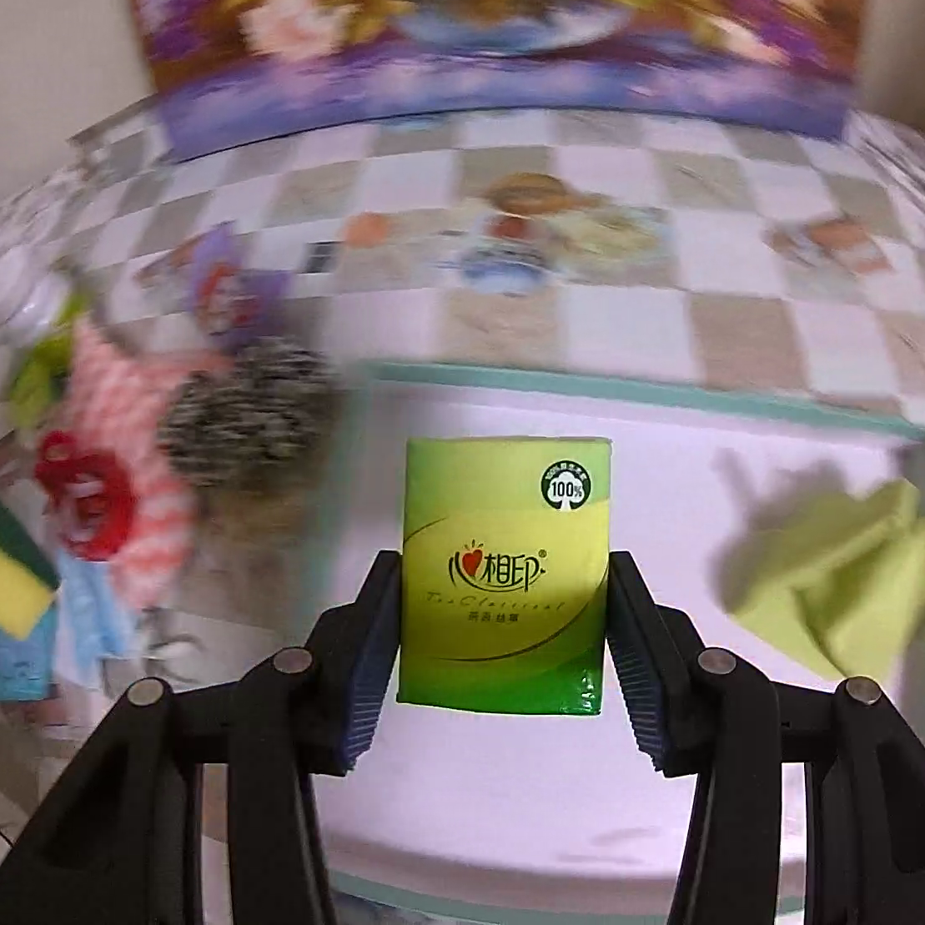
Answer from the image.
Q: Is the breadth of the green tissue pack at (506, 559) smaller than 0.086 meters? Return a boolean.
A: True
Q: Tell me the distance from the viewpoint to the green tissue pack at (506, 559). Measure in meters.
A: 0.105 meters.
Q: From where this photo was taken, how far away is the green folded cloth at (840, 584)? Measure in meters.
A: 0.176 meters.
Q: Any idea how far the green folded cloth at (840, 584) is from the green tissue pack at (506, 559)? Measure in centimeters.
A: 16.6 centimeters.
